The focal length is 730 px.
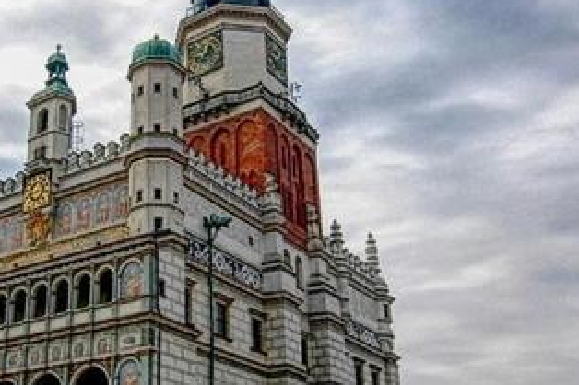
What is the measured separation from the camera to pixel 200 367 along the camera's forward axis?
90.0 ft

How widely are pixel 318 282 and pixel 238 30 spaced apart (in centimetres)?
1411

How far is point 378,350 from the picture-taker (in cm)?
4232

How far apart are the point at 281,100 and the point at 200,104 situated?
4238 millimetres

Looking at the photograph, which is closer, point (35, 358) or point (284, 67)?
point (35, 358)

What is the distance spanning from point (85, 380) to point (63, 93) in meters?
15.5

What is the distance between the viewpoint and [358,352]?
131 ft

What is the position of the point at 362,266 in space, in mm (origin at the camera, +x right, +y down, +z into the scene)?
(4230, 4461, 44590)

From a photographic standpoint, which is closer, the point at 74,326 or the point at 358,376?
the point at 74,326

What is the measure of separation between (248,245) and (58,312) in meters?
9.48

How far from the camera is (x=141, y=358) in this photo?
81.2 ft

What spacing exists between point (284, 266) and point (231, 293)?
4.17 meters

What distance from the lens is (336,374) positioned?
35.5m

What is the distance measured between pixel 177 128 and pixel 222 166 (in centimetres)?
612

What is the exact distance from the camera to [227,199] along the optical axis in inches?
1274

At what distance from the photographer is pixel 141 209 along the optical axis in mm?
27471

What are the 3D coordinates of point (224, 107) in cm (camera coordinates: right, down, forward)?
(-343, -433, 3762)

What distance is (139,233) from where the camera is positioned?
88.5 feet

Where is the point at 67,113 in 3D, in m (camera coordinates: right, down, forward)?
(-11.00, -3.95, 35.19)

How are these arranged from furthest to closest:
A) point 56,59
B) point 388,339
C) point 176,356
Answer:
point 388,339 → point 56,59 → point 176,356

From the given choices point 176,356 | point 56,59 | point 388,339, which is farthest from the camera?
point 388,339

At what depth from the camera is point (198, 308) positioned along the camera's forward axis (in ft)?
92.9

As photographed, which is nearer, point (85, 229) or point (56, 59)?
point (85, 229)
